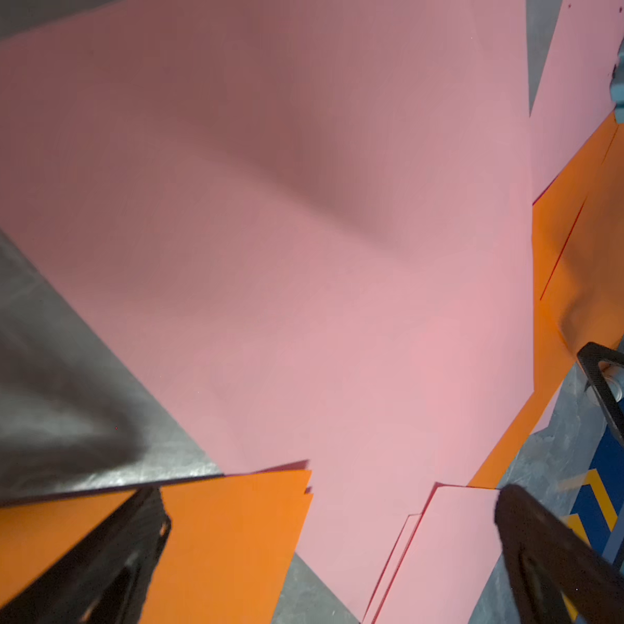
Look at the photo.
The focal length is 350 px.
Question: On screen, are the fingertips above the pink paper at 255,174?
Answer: no

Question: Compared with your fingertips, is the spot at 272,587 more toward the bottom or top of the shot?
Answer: bottom

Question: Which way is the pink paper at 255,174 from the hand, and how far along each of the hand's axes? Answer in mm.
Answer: 23 mm left, 74 mm up, 44 mm forward

